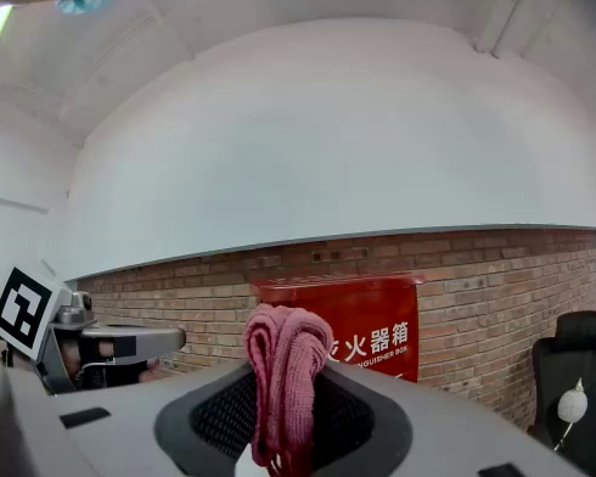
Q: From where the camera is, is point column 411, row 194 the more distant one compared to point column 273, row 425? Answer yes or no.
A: Yes
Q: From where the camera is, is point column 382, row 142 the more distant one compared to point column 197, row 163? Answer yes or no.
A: No
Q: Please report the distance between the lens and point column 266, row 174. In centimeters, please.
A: 70.9 centimeters
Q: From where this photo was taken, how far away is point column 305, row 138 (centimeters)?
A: 71.7 centimeters
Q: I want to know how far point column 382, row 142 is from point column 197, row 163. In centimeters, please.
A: 79.9 centimeters
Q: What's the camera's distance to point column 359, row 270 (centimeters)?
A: 72.0 centimeters
